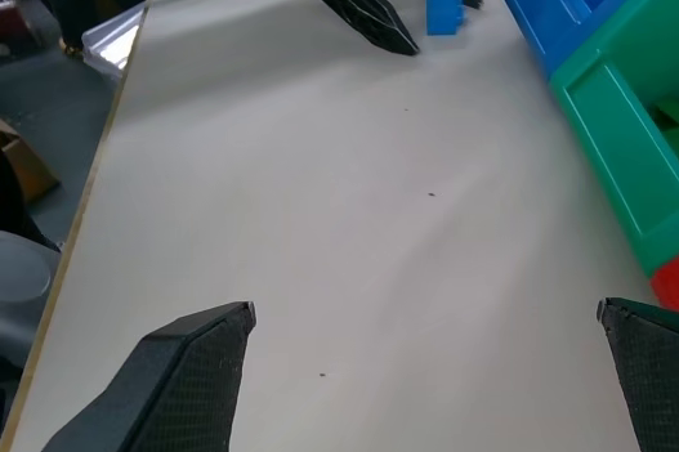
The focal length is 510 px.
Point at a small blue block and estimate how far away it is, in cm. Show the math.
Location: (445, 8)
Endpoints: (427, 12), (463, 12)
Size in pixels = 463 - 427 = 36 px
True size ≈ 2.4 cm
Depth = focal length * true size / size in pixels = 510 * 2.4 / 36 = 34.0 cm
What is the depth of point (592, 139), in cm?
20.9
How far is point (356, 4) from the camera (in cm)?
32.0
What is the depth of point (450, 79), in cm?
30.3
